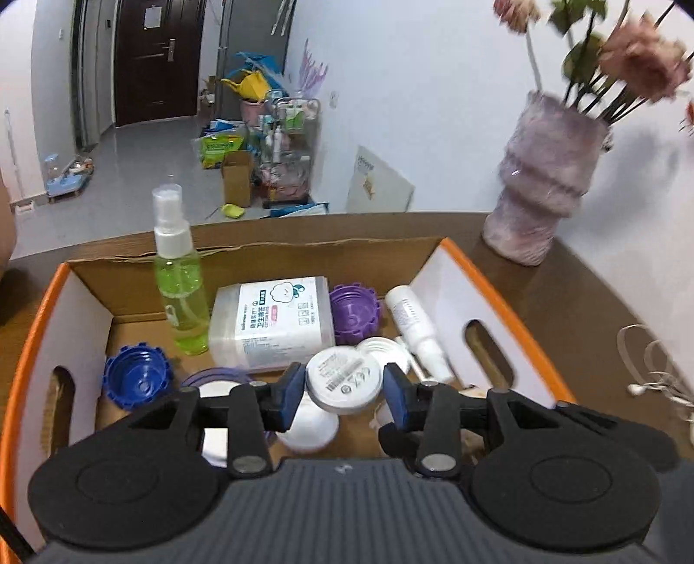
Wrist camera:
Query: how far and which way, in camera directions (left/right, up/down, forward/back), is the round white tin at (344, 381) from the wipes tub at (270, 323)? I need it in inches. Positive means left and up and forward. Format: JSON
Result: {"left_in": -1.9, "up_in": -0.6, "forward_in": -2.8}
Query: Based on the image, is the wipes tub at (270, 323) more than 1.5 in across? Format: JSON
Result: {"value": true}
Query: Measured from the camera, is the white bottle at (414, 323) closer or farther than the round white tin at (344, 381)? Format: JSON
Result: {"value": "farther"}
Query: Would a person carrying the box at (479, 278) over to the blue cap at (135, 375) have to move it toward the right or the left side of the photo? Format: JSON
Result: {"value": "left"}
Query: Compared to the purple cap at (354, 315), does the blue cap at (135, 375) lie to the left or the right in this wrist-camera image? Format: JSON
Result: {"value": "left"}
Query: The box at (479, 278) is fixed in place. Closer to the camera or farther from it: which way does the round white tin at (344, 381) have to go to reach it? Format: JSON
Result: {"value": "farther"}
